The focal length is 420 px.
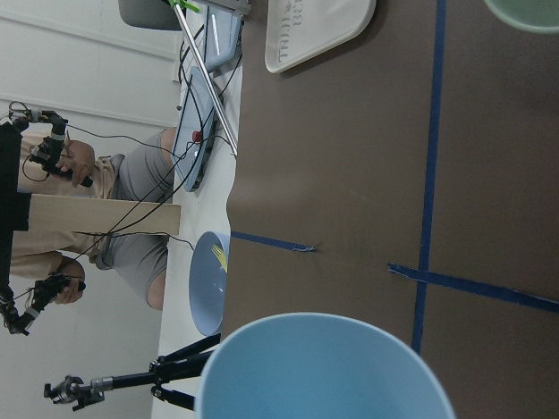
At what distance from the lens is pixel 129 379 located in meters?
0.70

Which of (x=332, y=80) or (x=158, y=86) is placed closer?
(x=332, y=80)

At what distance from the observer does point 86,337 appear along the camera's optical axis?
90.78 inches

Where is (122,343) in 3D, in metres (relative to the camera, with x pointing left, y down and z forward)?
(0.906, 0.777, 2.405)

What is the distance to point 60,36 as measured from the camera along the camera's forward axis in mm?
2246

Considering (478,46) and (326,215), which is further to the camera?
(326,215)

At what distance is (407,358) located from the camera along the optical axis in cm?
17.2

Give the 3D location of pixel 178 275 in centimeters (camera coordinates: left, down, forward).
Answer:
(29.6, 19.4, 121.8)

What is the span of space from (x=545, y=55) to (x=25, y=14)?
2579 mm

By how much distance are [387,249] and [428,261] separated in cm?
4.8

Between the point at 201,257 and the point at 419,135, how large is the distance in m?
0.59

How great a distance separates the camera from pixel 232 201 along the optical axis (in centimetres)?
69.6

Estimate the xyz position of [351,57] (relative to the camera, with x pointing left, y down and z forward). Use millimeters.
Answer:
(-80, -168, 460)

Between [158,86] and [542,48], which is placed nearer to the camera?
[542,48]

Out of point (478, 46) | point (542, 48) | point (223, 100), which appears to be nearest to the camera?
point (542, 48)

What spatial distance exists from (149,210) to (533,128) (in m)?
1.06

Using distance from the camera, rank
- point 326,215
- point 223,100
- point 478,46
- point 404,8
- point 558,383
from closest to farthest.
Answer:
point 558,383, point 478,46, point 404,8, point 326,215, point 223,100

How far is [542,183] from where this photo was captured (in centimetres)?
28.1

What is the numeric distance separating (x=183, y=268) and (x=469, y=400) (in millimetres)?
966

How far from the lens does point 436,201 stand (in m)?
0.35

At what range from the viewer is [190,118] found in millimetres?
1137

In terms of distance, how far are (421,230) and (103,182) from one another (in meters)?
1.44

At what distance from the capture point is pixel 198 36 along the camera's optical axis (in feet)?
3.77
